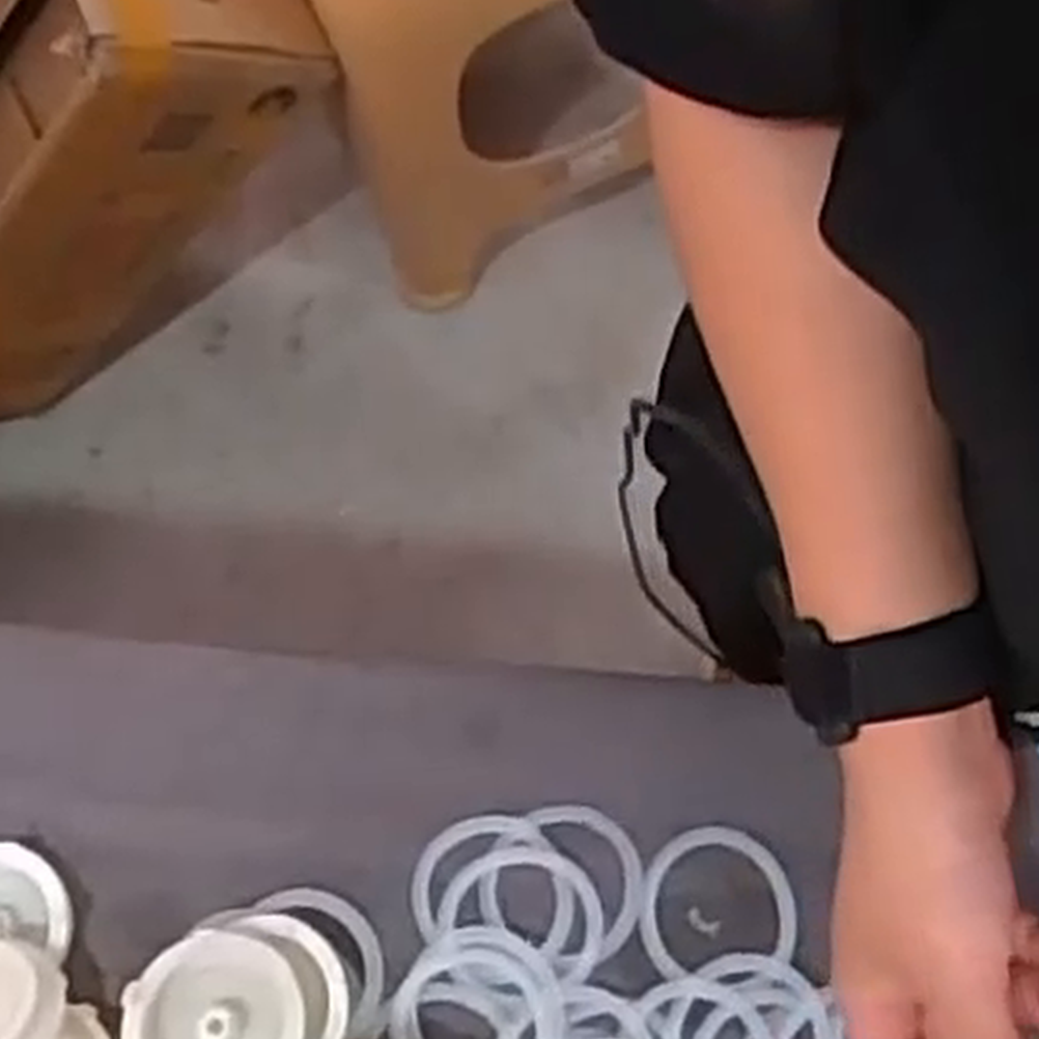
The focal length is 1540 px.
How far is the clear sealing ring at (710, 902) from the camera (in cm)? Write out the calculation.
Edges: (641, 904), (797, 904)
True size ≈ 5.6 cm
Size in the image = 797 − 641 = 156 px
Depth = focal length × true size ÷ size in the image = 1540 × 5.6 ÷ 156 = 55.3 cm
